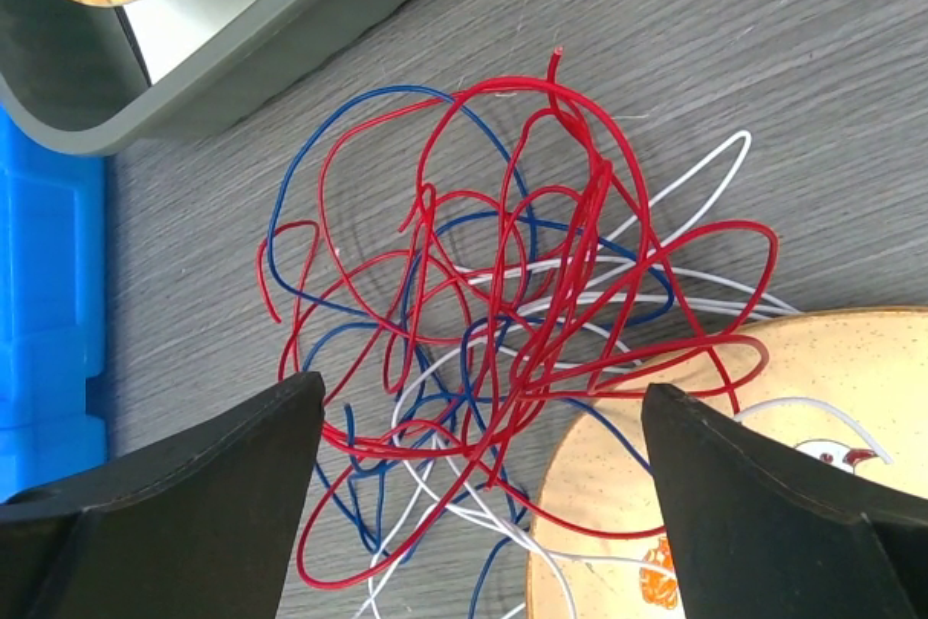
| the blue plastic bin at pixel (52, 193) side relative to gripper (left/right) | Left. |
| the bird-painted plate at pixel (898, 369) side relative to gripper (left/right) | Right. |
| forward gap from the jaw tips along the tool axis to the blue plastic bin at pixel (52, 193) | 13.3 centimetres. |
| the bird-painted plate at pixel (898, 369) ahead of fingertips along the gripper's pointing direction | 1.3 centimetres. |
